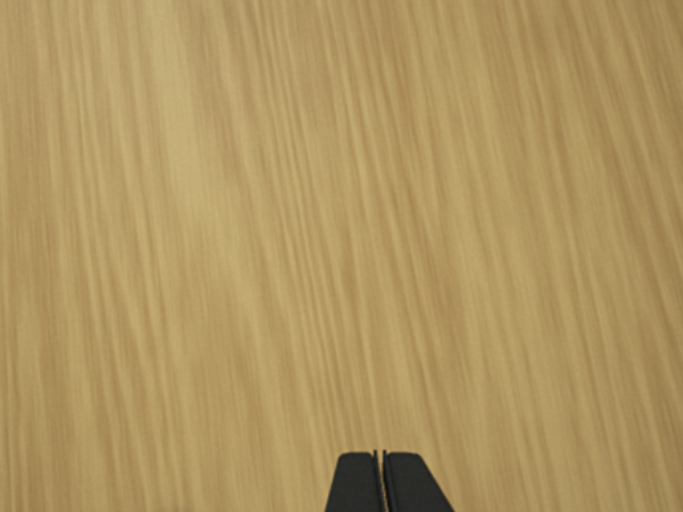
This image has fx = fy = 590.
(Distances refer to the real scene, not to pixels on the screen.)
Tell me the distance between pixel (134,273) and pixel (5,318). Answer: approximately 3.2 inches
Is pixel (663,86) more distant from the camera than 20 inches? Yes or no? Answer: no
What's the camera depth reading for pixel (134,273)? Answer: approximately 13.0 inches
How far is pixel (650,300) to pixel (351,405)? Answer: approximately 6.3 inches
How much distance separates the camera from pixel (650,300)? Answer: approximately 11.9 inches
